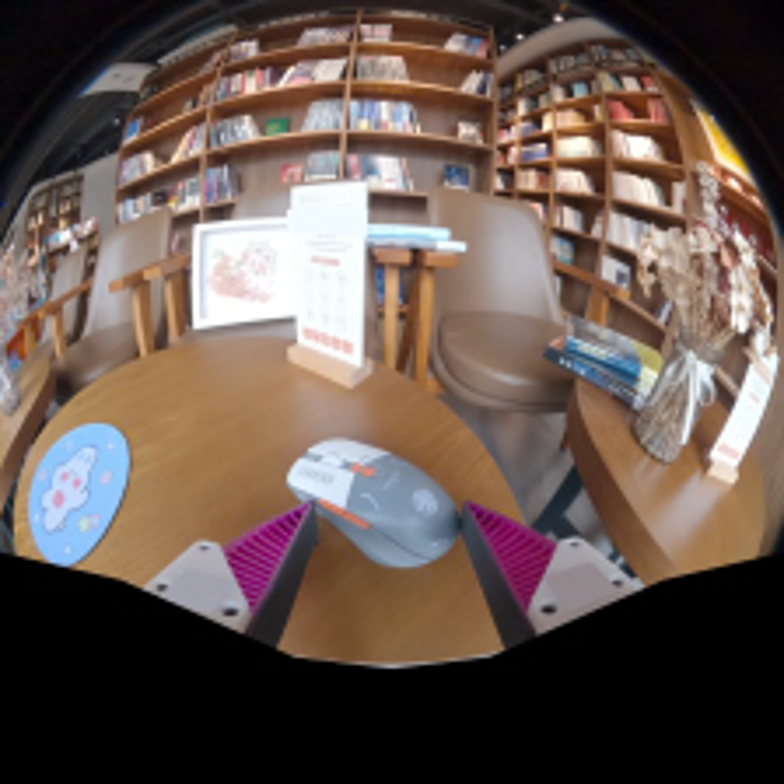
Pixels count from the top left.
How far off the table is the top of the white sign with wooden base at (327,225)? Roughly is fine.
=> 0.20m
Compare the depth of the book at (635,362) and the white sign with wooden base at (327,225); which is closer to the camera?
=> the white sign with wooden base
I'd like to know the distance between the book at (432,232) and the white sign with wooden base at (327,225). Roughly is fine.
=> 0.40m
